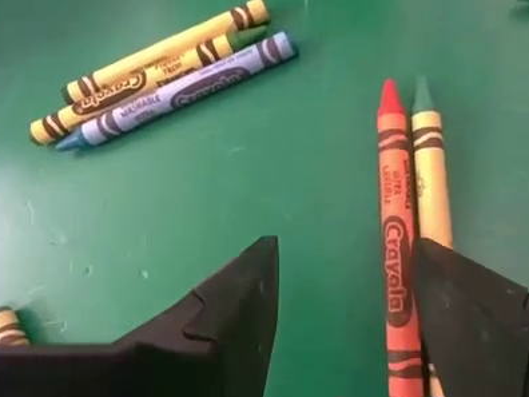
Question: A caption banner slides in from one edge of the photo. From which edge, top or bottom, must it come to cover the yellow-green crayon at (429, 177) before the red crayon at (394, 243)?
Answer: Top.

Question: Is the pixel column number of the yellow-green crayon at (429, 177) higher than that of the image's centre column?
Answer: Yes.

